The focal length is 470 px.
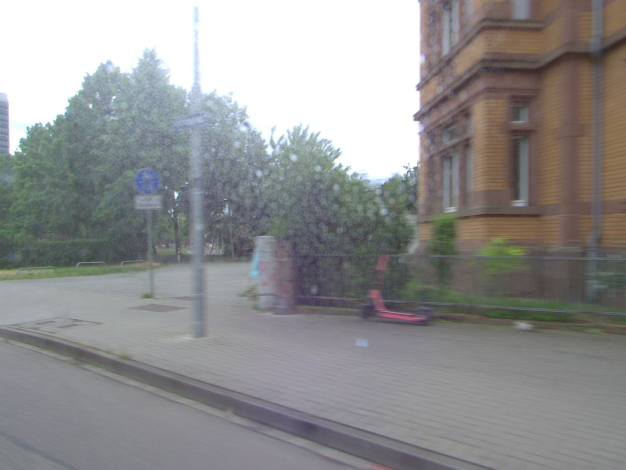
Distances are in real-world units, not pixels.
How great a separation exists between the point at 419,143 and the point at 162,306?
8.46 m

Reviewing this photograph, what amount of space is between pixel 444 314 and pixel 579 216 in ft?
12.1

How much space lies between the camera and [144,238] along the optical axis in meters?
28.5

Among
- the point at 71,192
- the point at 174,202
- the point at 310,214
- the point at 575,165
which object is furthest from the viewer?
the point at 174,202

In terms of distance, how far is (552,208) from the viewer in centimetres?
961

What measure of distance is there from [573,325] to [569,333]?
0.26 metres

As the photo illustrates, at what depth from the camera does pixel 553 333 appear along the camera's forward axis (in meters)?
6.59

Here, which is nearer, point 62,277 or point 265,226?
point 62,277

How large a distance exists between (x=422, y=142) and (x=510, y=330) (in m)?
7.89

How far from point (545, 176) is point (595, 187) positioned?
0.99 m

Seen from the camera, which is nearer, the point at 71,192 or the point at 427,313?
the point at 427,313

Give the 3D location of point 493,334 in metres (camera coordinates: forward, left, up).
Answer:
(6.54, -2.48, -1.32)

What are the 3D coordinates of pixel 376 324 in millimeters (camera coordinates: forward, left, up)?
(7302, -973, -1335)

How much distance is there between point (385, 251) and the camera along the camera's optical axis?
295 inches

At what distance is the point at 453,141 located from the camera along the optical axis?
12.1m

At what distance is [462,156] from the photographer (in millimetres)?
11148

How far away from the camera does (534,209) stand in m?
9.88

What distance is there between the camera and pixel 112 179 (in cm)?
2935

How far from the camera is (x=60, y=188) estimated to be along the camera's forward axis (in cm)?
2884

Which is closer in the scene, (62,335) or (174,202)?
(62,335)

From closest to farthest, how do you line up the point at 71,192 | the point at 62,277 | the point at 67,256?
the point at 62,277
the point at 67,256
the point at 71,192

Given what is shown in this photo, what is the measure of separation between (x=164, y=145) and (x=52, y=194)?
25.1ft

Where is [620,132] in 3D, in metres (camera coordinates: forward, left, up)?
(8.69, -5.52, 1.77)
